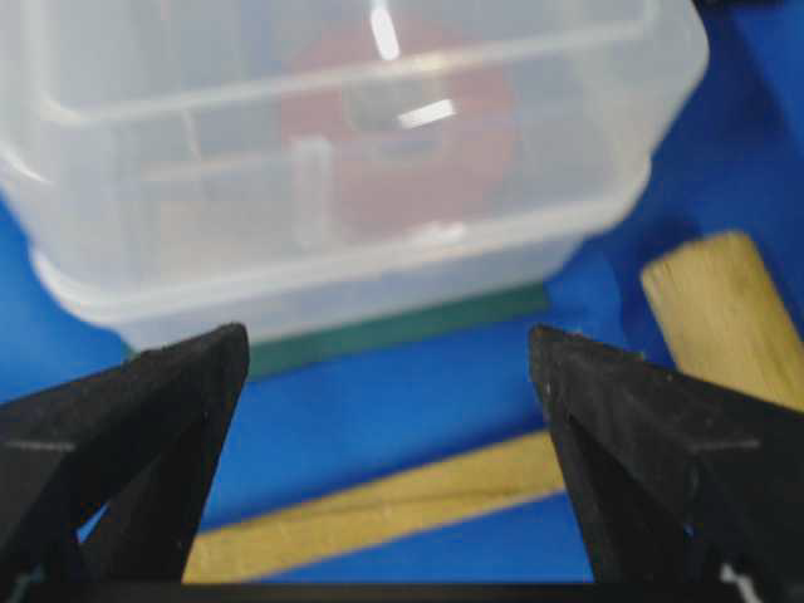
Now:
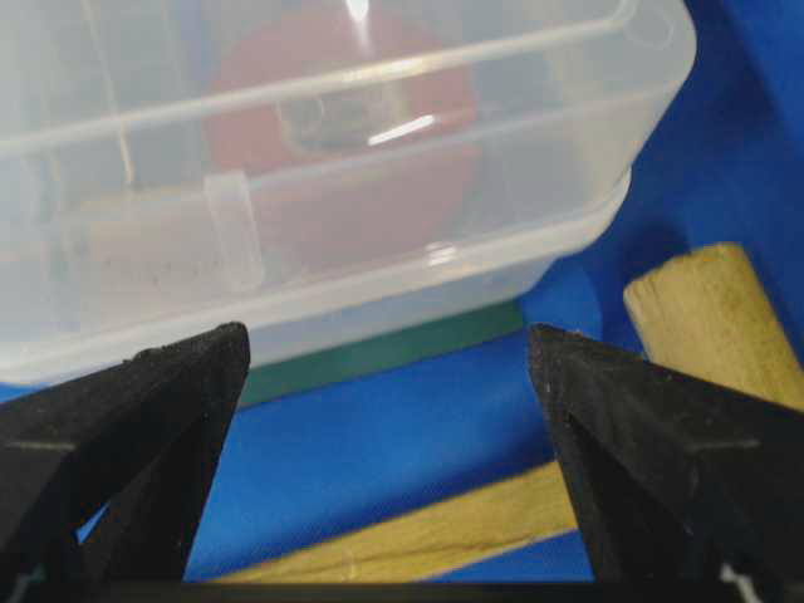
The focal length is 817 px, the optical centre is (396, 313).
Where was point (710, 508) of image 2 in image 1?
on the gripper
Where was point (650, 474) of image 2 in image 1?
on the gripper
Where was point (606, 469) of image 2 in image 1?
on the gripper
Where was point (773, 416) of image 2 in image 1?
on the gripper
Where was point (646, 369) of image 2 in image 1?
on the gripper
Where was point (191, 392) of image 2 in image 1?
on the gripper
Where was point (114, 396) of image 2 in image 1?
on the gripper
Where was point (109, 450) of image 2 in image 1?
on the gripper
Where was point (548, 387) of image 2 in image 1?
on the gripper
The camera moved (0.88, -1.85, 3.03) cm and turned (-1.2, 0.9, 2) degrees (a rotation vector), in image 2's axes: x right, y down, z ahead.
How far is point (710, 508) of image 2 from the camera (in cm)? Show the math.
Same point in image 1: it moves with the camera, so can't triangulate
Depth by eye ≈ 8.2 cm
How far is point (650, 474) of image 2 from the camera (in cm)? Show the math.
Same point in image 1: it moves with the camera, so can't triangulate
Depth by eye ≈ 9.7 cm
